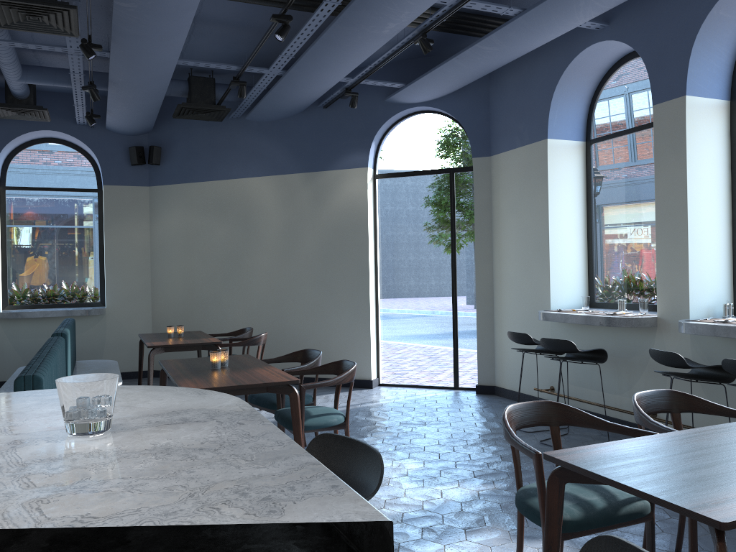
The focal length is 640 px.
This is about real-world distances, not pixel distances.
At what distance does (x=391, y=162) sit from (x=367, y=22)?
2839 millimetres

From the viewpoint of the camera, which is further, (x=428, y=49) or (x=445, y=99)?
(x=445, y=99)

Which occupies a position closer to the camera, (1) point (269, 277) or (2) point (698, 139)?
(2) point (698, 139)

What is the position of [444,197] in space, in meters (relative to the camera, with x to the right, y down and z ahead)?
(0.91, -0.94, 7.58)

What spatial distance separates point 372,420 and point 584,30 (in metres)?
4.07

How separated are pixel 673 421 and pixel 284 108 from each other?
581 cm

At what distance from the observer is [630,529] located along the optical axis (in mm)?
3391

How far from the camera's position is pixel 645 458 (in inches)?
83.2

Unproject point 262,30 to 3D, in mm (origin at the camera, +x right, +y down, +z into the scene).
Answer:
(-1077, -2511, 6521)

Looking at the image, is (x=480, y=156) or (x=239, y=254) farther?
(x=239, y=254)

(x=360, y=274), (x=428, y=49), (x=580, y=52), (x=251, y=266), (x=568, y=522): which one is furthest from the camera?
(x=251, y=266)

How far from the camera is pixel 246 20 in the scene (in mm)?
6256

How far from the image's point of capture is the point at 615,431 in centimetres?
274

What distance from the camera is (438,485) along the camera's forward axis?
13.6 ft

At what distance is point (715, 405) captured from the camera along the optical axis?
3029mm

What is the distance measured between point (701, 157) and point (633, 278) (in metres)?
1.42

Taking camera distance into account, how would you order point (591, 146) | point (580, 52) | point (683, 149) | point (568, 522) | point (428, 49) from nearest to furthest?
point (568, 522) → point (683, 149) → point (428, 49) → point (580, 52) → point (591, 146)

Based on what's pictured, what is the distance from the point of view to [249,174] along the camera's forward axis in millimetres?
8338

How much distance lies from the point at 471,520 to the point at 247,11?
4.91 meters

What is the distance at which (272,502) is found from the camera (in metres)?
0.81

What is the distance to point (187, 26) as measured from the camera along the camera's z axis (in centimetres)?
520

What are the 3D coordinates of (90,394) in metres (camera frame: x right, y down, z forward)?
(-0.50, 0.22, 1.15)

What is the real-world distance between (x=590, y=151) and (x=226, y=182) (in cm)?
462
